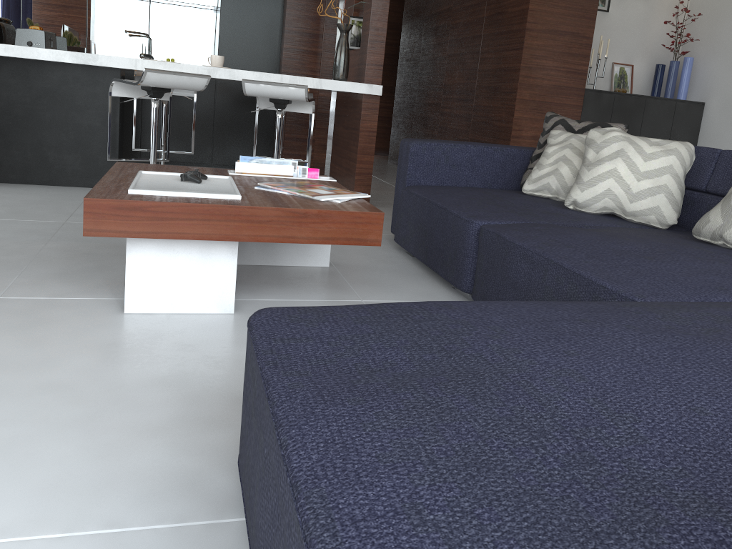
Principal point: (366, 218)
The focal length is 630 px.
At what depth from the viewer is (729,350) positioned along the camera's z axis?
0.95 meters

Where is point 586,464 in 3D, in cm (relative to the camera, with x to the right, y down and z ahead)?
(22, 24, 63)

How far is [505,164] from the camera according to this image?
304 cm

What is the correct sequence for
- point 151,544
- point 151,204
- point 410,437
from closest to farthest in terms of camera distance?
point 410,437, point 151,544, point 151,204

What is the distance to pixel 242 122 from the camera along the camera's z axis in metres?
5.17

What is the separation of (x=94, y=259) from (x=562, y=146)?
1.94m

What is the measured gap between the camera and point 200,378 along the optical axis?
4.68ft

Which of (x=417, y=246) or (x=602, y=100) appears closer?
(x=417, y=246)

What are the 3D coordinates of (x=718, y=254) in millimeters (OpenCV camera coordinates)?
(990, 101, 1773)

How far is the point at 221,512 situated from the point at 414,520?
0.56 meters

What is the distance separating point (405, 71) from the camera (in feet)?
22.6

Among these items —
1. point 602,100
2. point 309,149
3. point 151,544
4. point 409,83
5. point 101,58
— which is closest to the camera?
point 151,544

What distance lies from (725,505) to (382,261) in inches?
82.9

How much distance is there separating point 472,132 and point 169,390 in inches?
166

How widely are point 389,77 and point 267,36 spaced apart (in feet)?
10.2

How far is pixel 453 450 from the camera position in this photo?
0.64 m

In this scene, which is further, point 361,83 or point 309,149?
point 309,149

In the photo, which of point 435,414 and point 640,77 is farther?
point 640,77

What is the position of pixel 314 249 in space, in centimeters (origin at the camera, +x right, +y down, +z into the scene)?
(-20, 12, 245)

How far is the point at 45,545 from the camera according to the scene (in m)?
0.88

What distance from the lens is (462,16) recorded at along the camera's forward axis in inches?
217

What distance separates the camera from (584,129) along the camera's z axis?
2.88 m

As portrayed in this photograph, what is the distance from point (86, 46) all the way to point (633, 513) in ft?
18.8
